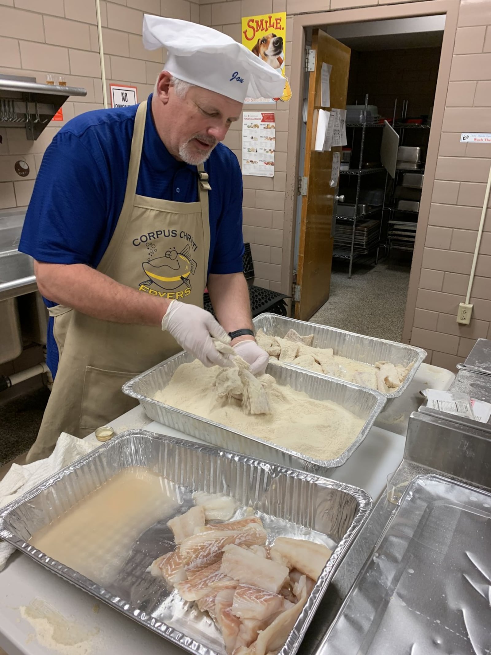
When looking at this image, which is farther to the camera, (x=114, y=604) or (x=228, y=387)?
(x=228, y=387)

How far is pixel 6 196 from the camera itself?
2.59 metres

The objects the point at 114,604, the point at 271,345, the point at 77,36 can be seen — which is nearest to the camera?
the point at 114,604

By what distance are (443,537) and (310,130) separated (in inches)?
132

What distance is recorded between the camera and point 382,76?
21.0 ft

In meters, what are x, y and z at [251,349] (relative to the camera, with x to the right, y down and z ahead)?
(0.02, 0.07, 1.48)

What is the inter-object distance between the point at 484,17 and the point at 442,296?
65.0 inches

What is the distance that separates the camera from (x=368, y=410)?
1308mm

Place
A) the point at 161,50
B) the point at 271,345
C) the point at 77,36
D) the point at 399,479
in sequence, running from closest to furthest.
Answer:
the point at 399,479
the point at 271,345
the point at 77,36
the point at 161,50

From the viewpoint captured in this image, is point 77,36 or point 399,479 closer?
point 399,479

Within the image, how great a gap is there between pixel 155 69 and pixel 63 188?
249cm

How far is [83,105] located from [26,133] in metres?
0.45

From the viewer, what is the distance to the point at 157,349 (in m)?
1.57

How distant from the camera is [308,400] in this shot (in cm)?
137

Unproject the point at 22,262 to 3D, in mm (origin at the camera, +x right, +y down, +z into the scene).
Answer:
(-1288, -375, 2652)

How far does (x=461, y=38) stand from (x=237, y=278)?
2.19 metres

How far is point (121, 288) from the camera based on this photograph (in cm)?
131

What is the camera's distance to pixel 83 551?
887 millimetres

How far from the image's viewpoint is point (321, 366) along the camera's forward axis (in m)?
1.62

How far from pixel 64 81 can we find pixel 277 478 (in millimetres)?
2657

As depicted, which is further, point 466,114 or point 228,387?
point 466,114

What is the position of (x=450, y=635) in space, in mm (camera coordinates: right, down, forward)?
(257, 385, 574)

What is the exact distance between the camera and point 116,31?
2.93 m
